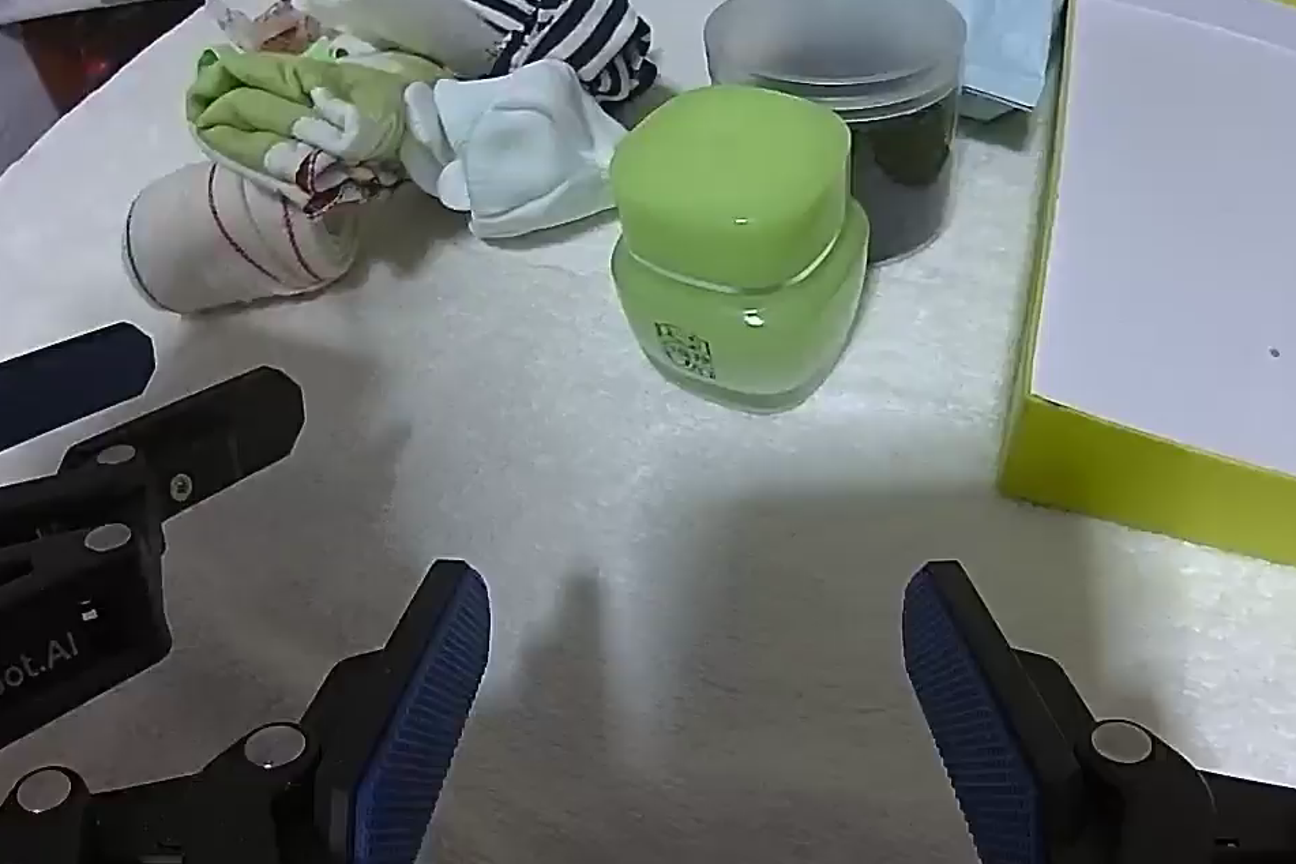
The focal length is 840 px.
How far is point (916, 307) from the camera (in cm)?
21.5
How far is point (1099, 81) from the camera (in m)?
0.28
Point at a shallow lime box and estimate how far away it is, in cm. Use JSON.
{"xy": [1268, 230], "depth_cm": 21.8}
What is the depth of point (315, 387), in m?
0.22
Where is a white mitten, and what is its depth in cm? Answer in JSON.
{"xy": [525, 162], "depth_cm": 21.4}
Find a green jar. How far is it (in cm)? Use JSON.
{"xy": [736, 258], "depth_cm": 16.4}
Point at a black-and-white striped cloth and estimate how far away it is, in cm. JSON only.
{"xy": [579, 33], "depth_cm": 23.3}
